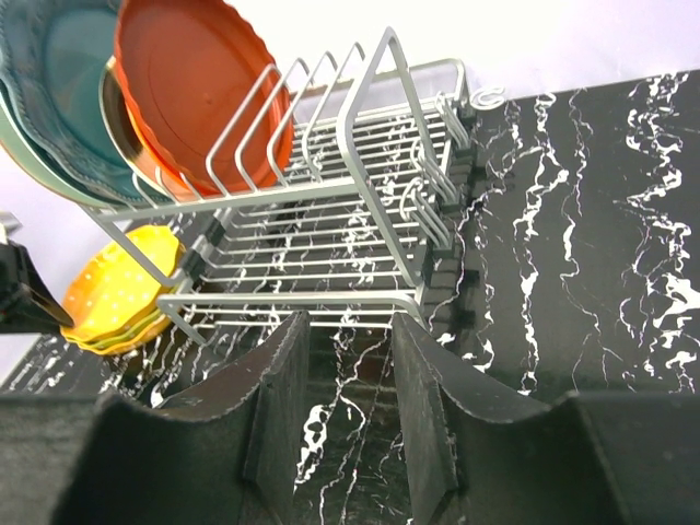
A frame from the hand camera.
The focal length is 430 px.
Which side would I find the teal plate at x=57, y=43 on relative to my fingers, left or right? left
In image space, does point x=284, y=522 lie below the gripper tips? yes
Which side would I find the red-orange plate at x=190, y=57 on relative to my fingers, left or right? left
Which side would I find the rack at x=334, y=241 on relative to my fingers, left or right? left
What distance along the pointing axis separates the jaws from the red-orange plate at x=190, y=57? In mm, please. 279 millimetres
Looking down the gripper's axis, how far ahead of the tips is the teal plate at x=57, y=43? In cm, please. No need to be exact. 26 centimetres
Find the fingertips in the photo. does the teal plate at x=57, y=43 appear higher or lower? higher
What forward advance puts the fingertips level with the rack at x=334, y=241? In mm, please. 315 millimetres
